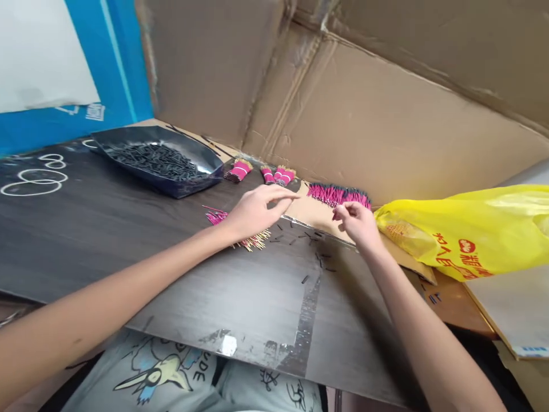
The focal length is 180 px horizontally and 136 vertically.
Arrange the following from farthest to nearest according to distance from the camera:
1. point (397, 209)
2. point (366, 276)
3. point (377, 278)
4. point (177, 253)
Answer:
point (397, 209), point (366, 276), point (377, 278), point (177, 253)

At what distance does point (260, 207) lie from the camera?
25.9 cm

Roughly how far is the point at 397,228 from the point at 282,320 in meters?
0.39

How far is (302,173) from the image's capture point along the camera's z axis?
1.819 ft

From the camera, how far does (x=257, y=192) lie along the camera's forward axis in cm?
26.7

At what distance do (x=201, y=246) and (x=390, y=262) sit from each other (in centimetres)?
26.7

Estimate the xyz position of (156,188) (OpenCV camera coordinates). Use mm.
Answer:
(-215, -43, 366)

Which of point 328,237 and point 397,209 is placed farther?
point 397,209

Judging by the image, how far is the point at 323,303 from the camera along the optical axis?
29.0 centimetres

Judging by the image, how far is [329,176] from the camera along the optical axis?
0.53m

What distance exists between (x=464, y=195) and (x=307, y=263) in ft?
1.14

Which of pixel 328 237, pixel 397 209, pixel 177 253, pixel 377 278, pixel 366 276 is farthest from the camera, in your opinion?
pixel 397 209

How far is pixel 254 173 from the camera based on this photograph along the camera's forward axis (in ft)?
1.74

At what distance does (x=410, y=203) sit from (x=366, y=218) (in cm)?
23.2

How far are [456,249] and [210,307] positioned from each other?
454 millimetres

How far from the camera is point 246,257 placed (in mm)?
315

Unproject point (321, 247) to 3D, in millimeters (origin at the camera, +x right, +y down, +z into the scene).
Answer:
(104, 118, 382)

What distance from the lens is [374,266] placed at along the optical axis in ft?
0.88

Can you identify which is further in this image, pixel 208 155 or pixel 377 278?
pixel 208 155

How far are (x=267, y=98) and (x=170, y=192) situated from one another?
371 millimetres

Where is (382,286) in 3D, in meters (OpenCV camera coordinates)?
(0.165, 0.163, 0.259)

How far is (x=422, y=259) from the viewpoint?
1.388 ft

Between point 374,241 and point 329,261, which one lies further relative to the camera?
point 329,261
